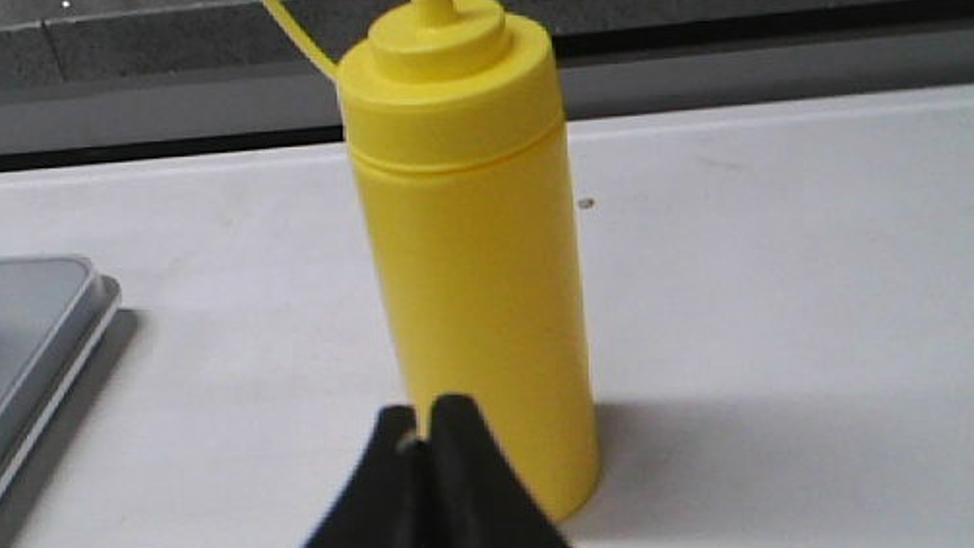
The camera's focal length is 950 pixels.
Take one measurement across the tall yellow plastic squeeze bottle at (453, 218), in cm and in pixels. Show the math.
Actual span ≈ 6.0 cm
Endpoints: (371, 233), (571, 198)
Span in the image = √((571 - 371)² + (233 - 198)²) = 203 px
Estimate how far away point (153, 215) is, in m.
0.55
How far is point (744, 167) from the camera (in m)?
0.50
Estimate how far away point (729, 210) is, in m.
0.47
